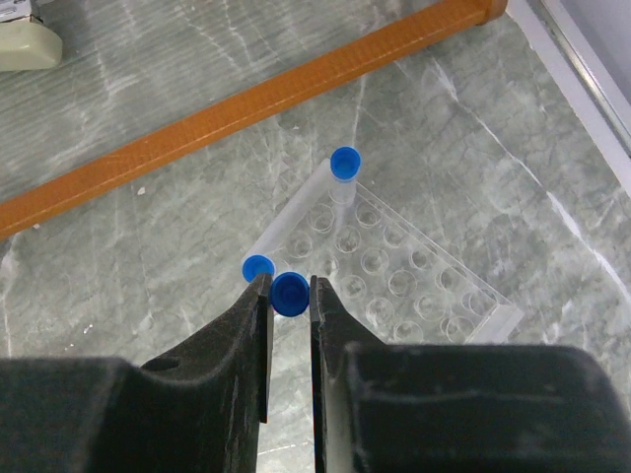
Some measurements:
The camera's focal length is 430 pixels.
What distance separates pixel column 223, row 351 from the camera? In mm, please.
81 mm

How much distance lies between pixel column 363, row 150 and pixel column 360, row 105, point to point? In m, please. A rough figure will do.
0.03 m

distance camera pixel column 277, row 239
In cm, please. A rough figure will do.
27 cm

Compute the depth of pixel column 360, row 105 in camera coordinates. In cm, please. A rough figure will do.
27 cm

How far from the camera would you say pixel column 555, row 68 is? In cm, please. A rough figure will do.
27 cm

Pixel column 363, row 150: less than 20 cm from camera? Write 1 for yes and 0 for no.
0

